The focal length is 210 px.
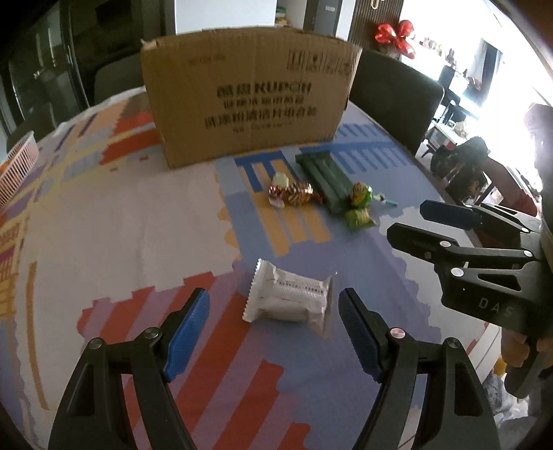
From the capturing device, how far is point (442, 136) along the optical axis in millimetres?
1300

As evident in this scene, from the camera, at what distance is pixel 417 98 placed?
1.500 feet

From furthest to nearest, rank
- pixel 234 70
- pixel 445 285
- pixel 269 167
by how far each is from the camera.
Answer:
pixel 269 167, pixel 234 70, pixel 445 285

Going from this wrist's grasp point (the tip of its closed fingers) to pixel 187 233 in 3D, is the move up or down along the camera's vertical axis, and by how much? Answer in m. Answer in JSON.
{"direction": "up", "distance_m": 0.037}

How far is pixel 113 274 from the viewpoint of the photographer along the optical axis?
0.512 feet

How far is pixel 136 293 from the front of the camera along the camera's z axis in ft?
0.50

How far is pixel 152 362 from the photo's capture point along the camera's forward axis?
5.5 cm

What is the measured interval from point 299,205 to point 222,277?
104 mm

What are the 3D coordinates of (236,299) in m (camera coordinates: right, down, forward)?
(-0.029, 0.050, 0.159)

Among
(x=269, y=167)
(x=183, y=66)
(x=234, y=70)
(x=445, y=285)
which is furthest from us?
(x=269, y=167)

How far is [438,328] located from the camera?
149 millimetres

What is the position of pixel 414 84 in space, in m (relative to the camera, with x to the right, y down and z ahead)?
(0.461, -0.492, 0.446)

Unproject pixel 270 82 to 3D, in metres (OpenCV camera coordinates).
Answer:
(-0.003, -0.153, 0.174)

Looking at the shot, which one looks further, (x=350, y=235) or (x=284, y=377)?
(x=350, y=235)

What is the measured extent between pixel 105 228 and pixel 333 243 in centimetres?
24.0

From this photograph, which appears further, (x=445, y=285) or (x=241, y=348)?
(x=241, y=348)

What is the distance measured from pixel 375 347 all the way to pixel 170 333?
0.08m

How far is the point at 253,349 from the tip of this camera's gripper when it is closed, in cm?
5.2

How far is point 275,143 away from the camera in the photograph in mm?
250

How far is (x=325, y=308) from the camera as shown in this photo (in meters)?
0.14

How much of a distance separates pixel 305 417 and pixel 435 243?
0.15m

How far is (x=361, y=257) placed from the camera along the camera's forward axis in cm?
18.7

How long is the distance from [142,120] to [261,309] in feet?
1.28

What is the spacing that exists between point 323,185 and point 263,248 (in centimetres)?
9.3

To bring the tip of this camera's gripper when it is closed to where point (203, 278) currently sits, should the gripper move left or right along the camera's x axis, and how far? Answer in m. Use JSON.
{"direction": "left", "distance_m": 0.058}

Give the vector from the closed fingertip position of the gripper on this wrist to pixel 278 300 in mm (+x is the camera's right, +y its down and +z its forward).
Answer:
(3, 9, 8)

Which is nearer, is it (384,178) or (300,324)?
(300,324)
